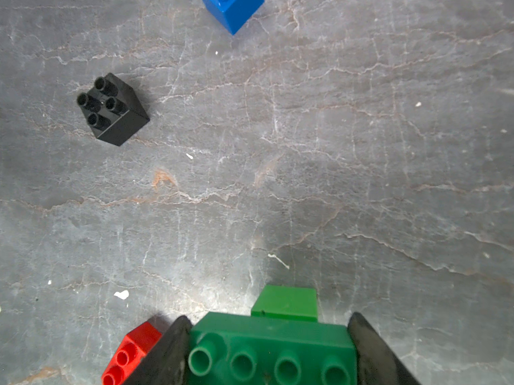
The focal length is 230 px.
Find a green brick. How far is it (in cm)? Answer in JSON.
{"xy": [256, 358], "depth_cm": 8.2}
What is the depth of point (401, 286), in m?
0.132
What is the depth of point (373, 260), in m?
0.136
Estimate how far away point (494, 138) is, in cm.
12.9
